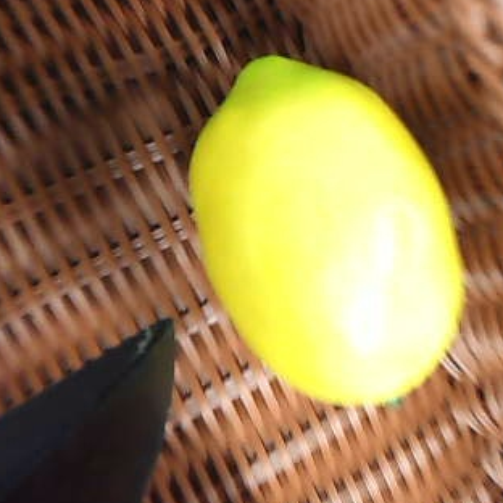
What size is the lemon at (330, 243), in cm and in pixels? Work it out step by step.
Real size ≈ 7.8 cm
Edges: (236, 79), (415, 389)
Size in the image = √((415 - 236)² + (389 - 79)²) = 358 px
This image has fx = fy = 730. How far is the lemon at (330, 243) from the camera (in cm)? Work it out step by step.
Depth = focal length · real size / size in the image = 730 · 7.8 / 358 = 15.9 cm
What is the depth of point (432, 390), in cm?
21.1
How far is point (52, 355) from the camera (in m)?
0.187
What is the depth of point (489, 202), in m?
0.174
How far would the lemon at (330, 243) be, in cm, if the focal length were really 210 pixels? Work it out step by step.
Depth = focal length · real size / size in the image = 210 · 7.8 / 358 = 4.6 cm
